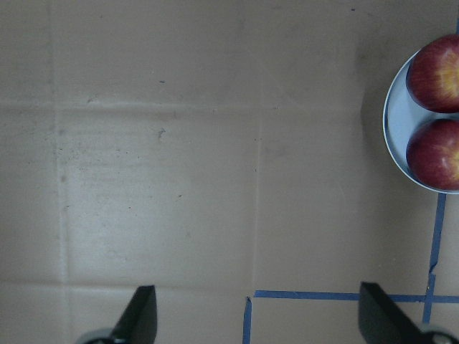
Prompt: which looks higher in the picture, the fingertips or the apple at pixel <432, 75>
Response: The apple at pixel <432, 75>.

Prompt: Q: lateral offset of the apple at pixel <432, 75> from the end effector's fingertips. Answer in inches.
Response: 7.4 in right.

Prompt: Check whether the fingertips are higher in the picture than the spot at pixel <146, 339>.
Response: Yes.

